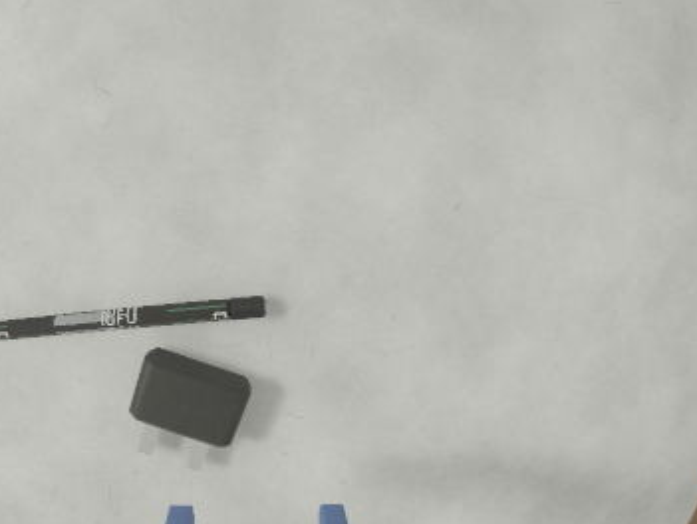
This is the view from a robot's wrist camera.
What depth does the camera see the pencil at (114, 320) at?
197 millimetres.
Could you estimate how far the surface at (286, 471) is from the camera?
229 millimetres.
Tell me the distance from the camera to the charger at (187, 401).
200 millimetres.
